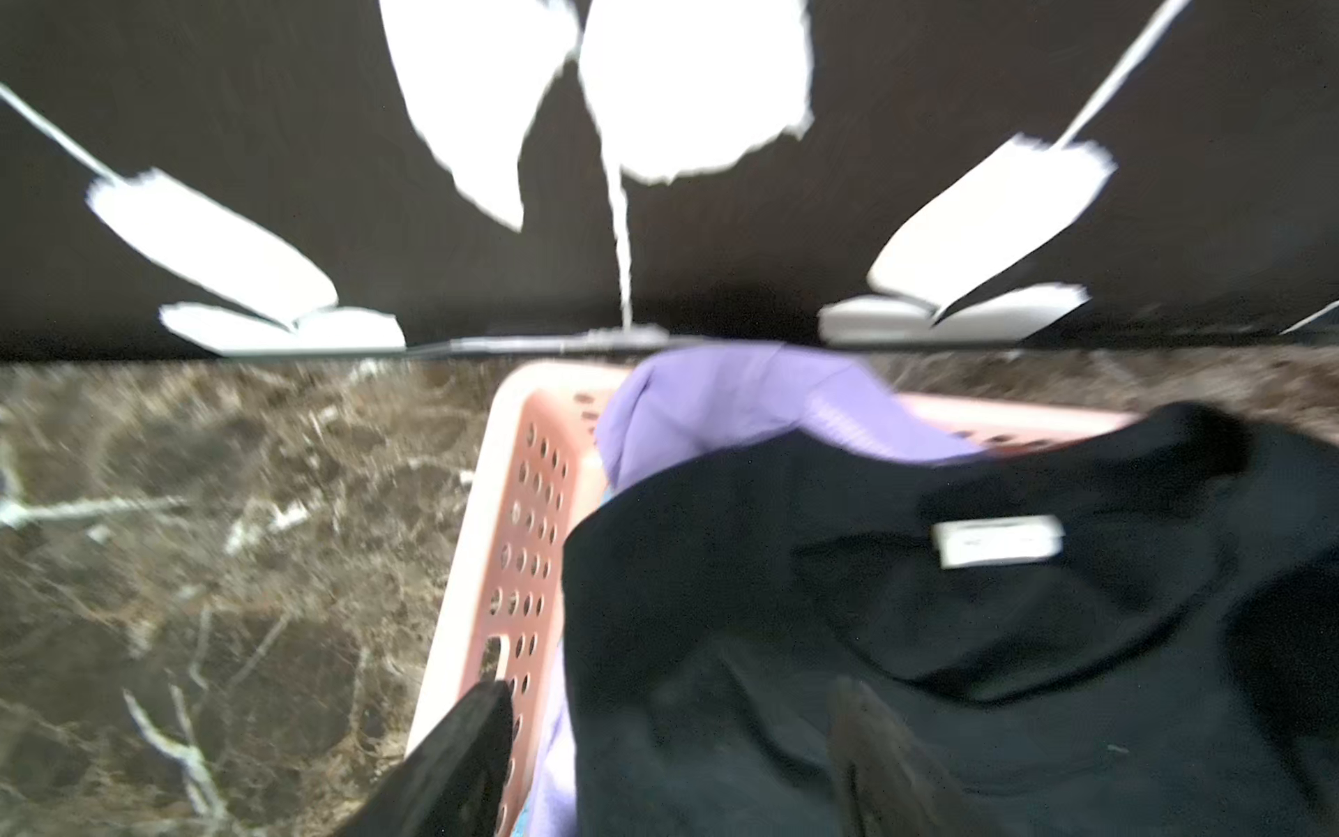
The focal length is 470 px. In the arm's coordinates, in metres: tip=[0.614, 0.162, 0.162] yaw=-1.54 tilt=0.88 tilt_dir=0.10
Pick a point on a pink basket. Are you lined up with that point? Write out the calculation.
Pink basket: at (537, 489)
Spot straight below the gripper: (686, 670)
Gap right in the image ≈ -0.058 m
Gap up in the image ≈ 0.063 m
Image right, in the arm's axes = (cos(yaw), sin(yaw)) = (cos(-1.54), sin(-1.54)) = (0.031, -1.000)
Image up, in the arm's axes = (-sin(yaw), cos(yaw)) = (1.000, 0.031)
Move = gap right · image right + gap up · image up = -0.058 · (0.031, -1.000) + 0.063 · (1.000, 0.031) = (0.061, 0.060) m
Target = tip + move = (0.614, 0.162) + (0.061, 0.060) = (0.675, 0.222) m
Length of the move = √(0.061² + 0.060²) = 0.086 m
Lined up (within 0.02 m)? 0.086 ≥ 0.02, so no
